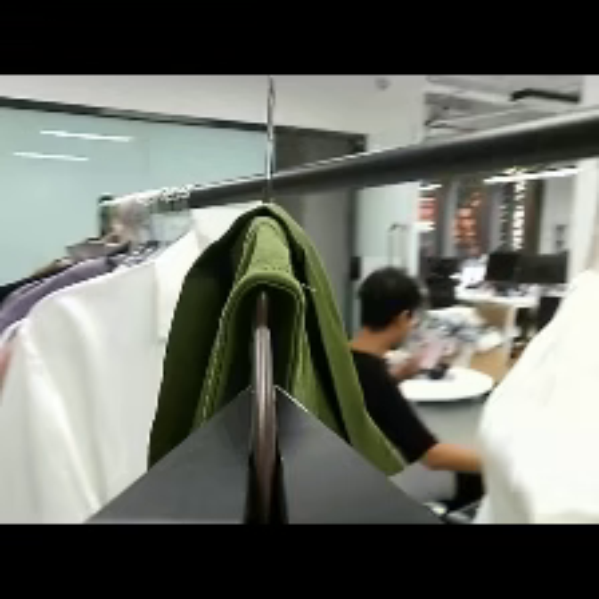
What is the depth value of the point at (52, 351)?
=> 92.2 cm
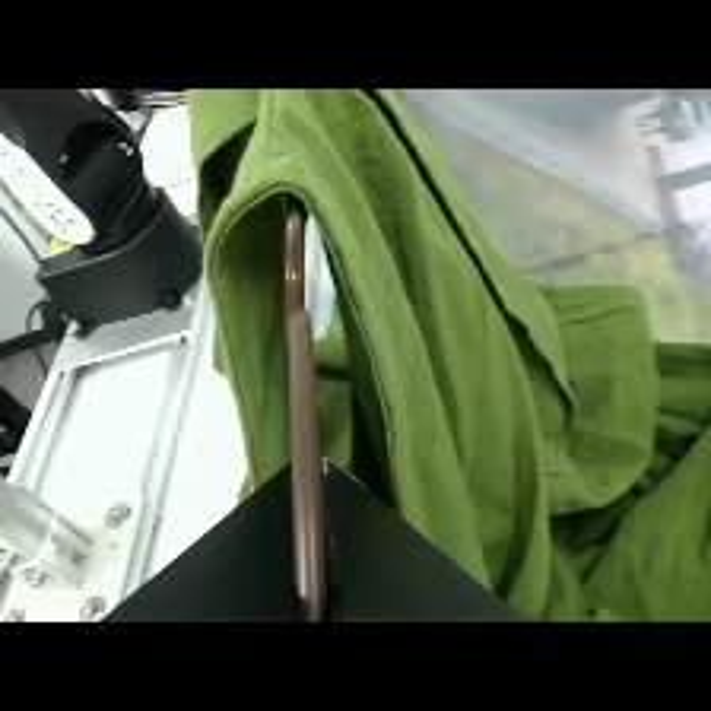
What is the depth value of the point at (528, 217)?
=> 57.2 cm
